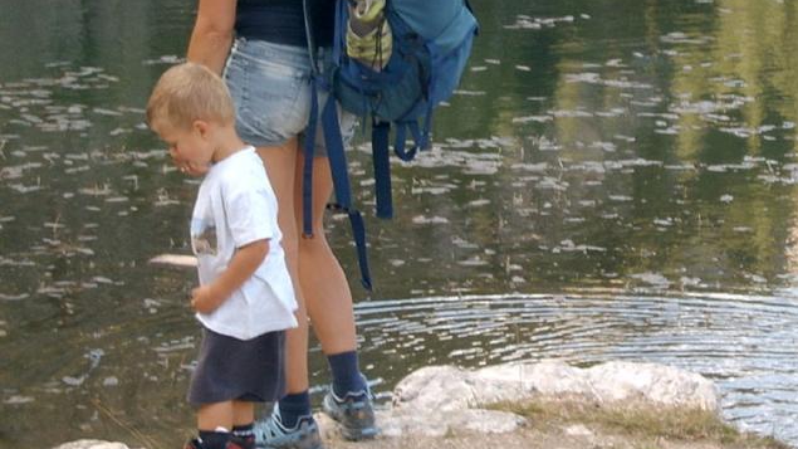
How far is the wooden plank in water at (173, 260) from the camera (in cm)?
1075.8
